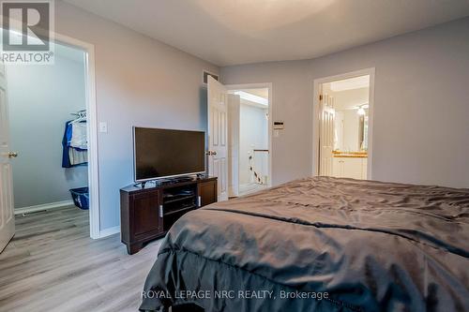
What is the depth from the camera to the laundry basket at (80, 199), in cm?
374.0
